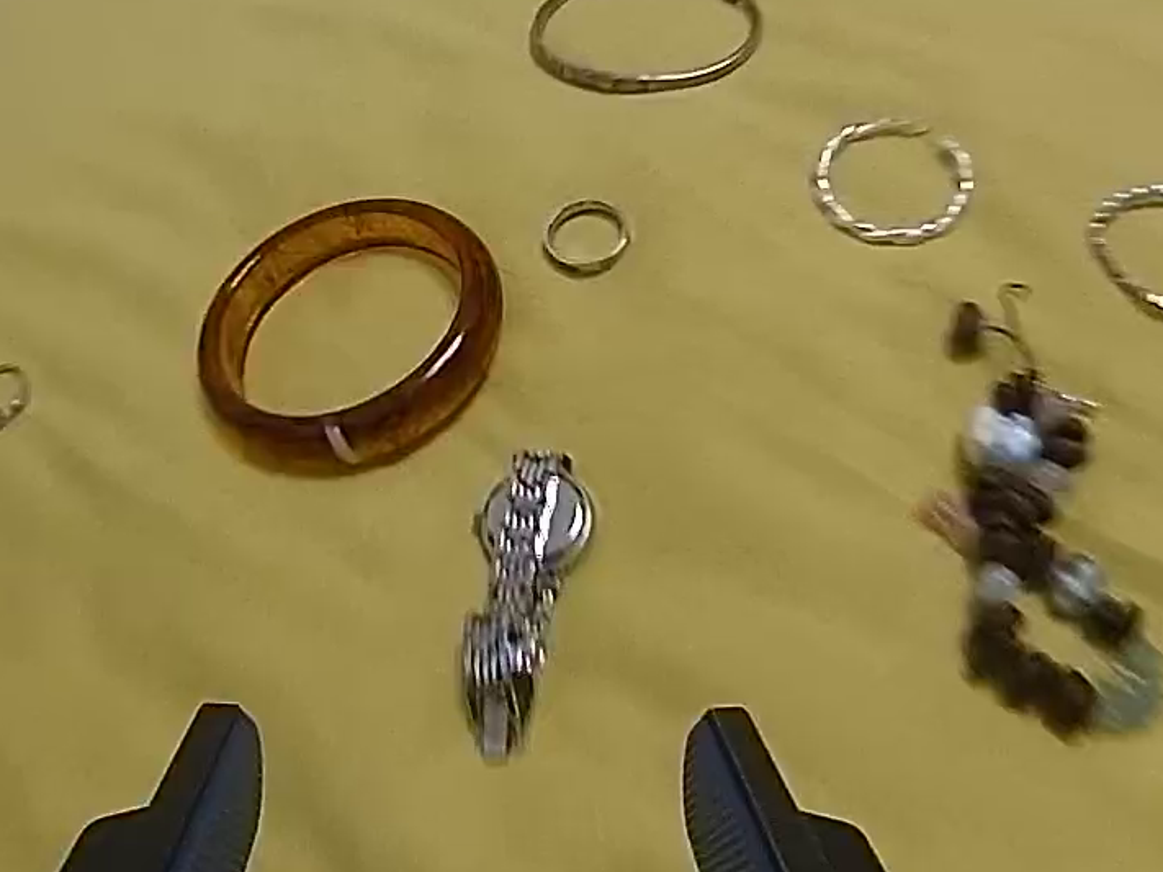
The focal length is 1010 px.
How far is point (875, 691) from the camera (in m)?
0.168
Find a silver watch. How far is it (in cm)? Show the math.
Location: (524, 606)
Edge pixels: (467, 723), (559, 453)
Span in pixels = sqrt((559 - 467)**2 + (723 - 453)**2) = 285 px
Real span ~ 5.8 cm
Distance = focal length * real span / span in pixels = 1010 * 5.8 / 285 = 20.6 cm
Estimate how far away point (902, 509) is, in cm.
18.3
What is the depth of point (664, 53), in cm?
27.1
